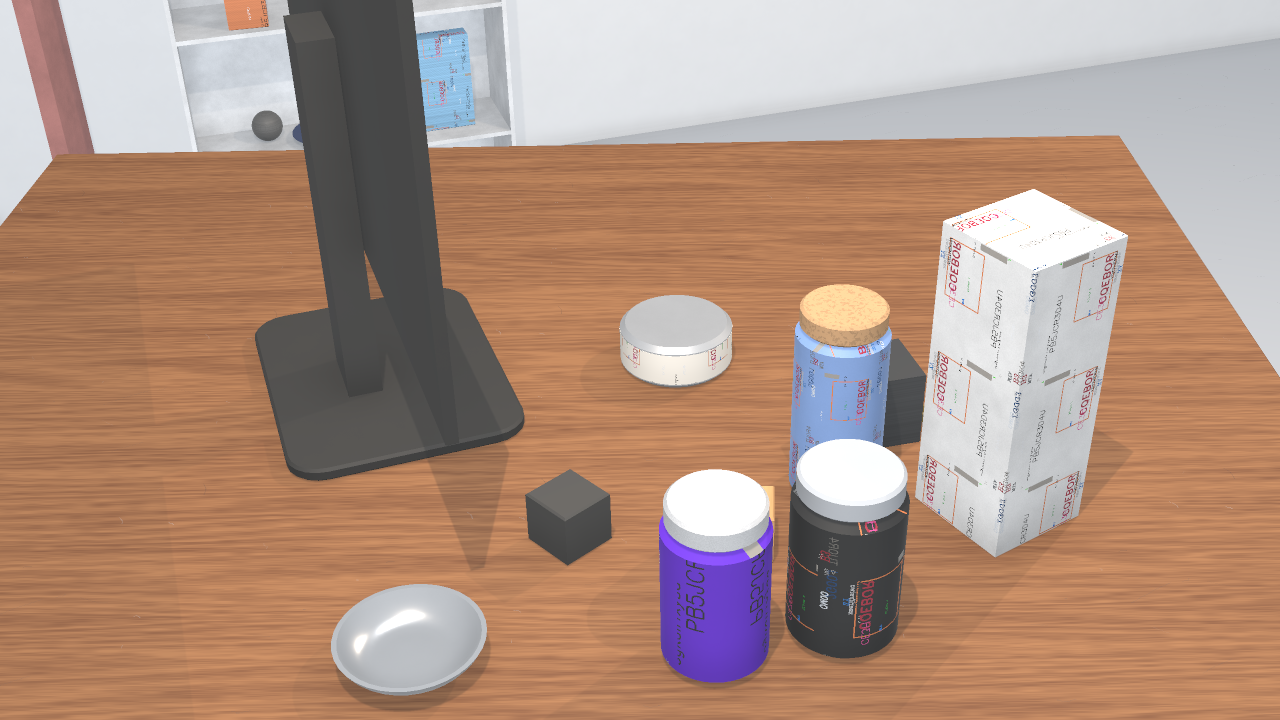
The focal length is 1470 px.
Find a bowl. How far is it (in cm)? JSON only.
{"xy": [409, 639], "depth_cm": 86.9}
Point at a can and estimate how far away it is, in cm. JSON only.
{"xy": [676, 341], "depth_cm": 108.4}
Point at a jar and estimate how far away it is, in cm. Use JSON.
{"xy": [846, 548], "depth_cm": 80.2}
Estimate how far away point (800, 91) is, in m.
3.463
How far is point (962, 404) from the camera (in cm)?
90.5
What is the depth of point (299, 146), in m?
2.742
